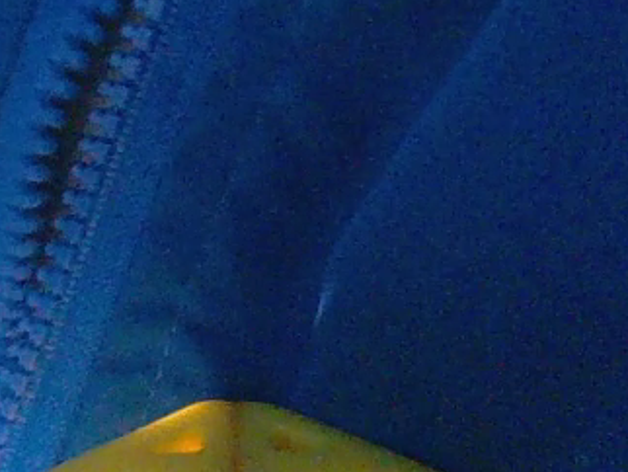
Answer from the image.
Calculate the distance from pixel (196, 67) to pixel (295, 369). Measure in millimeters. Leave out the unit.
37

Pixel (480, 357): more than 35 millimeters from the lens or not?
yes

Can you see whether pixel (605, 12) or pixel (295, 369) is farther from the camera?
pixel (295, 369)

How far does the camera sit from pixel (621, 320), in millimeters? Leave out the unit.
74

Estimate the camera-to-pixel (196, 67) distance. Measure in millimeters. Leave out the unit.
84

